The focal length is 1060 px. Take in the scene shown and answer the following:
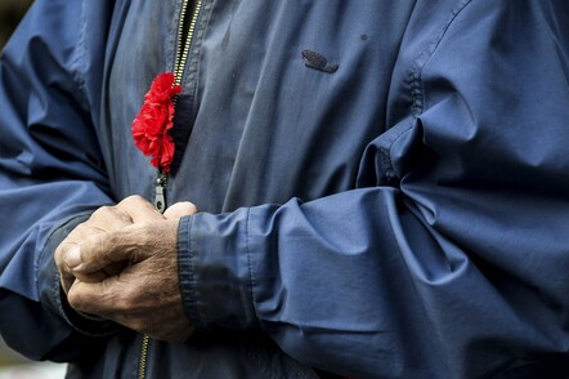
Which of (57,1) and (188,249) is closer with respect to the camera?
(188,249)

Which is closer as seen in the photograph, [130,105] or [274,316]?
[274,316]

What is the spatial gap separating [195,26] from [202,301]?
1.56 feet

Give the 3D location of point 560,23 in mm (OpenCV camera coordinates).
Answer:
(398, -238, 1528)

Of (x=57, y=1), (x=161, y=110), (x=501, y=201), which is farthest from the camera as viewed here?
(x=57, y=1)

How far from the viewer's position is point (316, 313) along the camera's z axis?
4.90 feet

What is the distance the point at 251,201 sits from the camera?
1.65 metres

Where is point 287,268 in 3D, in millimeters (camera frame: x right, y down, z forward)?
(5, 113, 1512)

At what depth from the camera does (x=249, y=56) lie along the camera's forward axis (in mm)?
1655

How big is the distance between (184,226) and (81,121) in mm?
507

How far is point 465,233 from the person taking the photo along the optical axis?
1442 mm

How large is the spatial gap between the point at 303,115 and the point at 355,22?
158mm

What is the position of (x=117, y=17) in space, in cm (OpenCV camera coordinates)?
(-31, -32, 194)

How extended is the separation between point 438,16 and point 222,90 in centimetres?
37

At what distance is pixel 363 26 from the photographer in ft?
5.12

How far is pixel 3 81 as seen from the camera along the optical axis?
203 centimetres

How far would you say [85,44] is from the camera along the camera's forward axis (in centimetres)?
195

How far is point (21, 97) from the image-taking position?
2.03 m

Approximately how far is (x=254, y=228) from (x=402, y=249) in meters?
0.22

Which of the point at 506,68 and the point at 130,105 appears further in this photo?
the point at 130,105

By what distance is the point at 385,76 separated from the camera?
1.55 metres

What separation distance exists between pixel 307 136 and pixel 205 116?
0.67 feet

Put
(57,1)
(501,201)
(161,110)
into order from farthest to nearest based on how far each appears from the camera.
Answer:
(57,1) → (161,110) → (501,201)
